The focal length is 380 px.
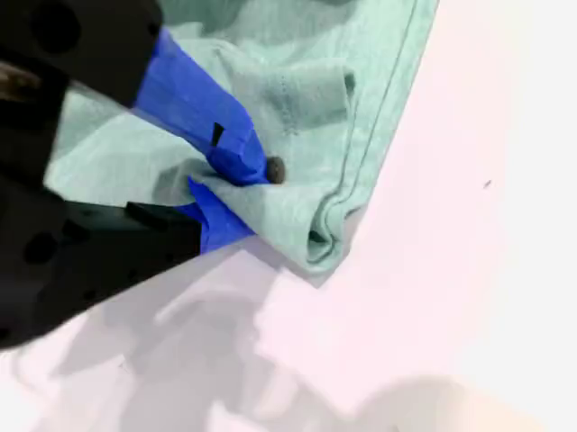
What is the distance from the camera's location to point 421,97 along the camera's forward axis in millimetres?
135

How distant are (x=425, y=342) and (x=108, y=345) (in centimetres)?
12.6

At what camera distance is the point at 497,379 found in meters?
0.107

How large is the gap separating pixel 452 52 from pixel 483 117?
2.9 cm

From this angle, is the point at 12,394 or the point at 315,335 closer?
the point at 315,335

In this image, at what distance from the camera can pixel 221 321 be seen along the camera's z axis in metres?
0.144

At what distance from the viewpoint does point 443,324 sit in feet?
0.378

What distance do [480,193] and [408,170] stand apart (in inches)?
0.92

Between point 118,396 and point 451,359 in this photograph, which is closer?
point 451,359

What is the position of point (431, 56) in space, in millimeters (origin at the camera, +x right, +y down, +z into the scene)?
(42, -58, 137)

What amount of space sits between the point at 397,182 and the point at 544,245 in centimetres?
4.6

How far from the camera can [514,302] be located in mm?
110

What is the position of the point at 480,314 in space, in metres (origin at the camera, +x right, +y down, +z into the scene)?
(0.049, 0.033, 0.112)

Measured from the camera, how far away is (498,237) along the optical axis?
0.378 feet

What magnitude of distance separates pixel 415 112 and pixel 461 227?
0.153 ft

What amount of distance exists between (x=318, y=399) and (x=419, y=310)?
0.146 feet

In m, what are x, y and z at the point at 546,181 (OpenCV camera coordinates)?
(0.069, -0.009, 0.114)

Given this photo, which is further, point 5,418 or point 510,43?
point 5,418

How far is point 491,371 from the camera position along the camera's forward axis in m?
0.108

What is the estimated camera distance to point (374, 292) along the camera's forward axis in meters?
0.125

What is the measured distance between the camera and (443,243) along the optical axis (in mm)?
121
